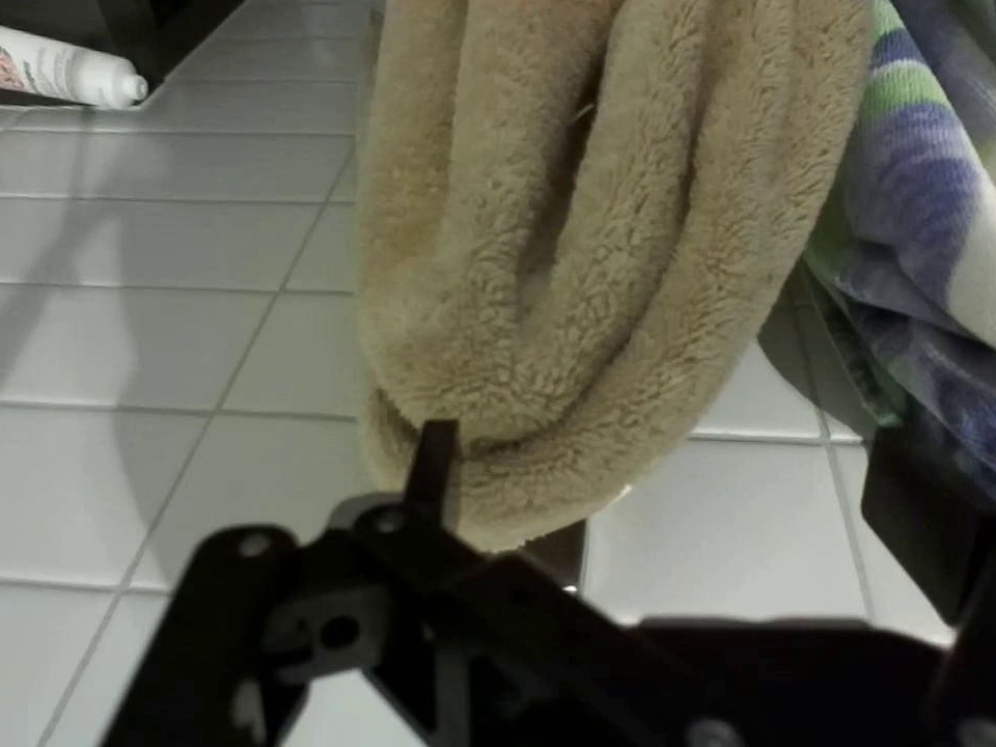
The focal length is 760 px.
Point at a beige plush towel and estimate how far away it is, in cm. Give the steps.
Location: (579, 237)
Endpoints: (361, 274), (785, 274)
Size in the image = 785 − 361 = 424 px
Real size ≈ 11.4 cm
Depth = focal length × real size ÷ size in the image = 760 × 11.4 ÷ 424 = 20.4 cm
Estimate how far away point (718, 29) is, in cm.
21.7
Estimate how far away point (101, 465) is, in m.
0.278
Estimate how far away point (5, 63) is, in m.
0.445
